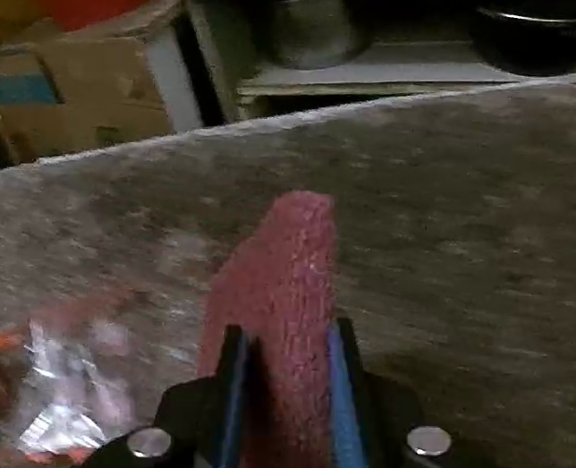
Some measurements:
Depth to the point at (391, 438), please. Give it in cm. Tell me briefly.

Measured from the camera, the point at (391, 438) is 7.9 centimetres away.

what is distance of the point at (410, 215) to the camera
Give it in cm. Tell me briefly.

The point at (410, 215) lies at roughly 30.1 centimetres from the camera.

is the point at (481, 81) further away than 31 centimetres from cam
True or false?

True.

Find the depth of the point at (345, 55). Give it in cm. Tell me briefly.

In camera coordinates, the point at (345, 55) has a depth of 81.9 centimetres.

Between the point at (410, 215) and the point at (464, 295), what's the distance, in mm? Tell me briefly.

The distance from the point at (410, 215) to the point at (464, 295) is 67 millimetres.

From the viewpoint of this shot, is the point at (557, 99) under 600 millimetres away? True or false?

True.

